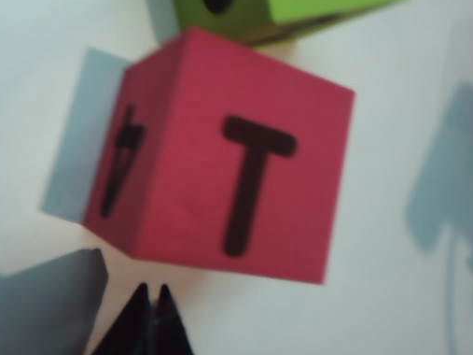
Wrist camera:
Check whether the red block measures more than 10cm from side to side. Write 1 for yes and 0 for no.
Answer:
0
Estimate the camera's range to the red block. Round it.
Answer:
9cm, roughly.
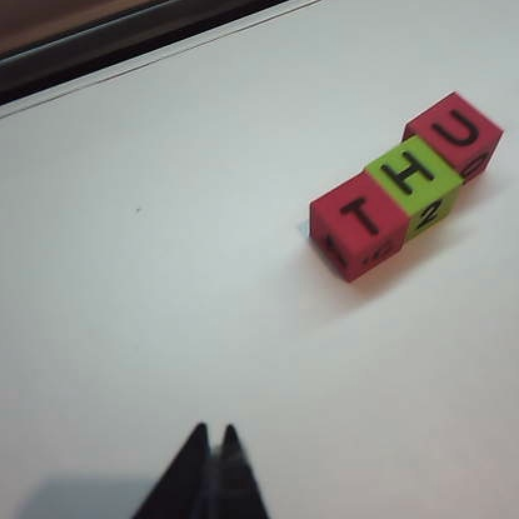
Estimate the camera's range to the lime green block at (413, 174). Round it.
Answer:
41cm, roughly.
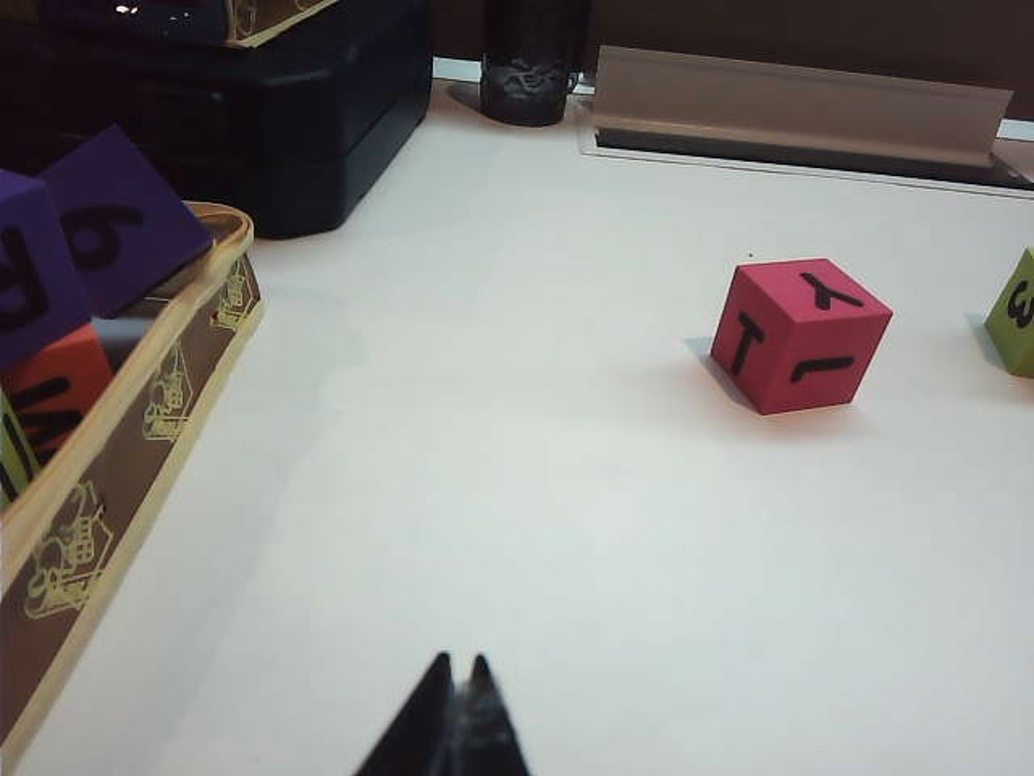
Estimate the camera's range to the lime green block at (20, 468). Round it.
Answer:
23cm, roughly.
